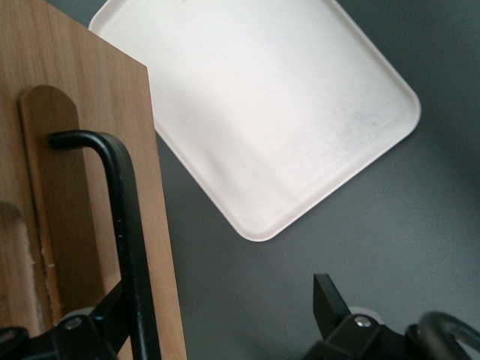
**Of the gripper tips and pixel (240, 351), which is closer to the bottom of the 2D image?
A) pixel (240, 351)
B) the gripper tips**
A

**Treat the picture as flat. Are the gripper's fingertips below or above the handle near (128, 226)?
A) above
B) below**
B

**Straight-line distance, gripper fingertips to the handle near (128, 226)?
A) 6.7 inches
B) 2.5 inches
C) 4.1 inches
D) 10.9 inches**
B

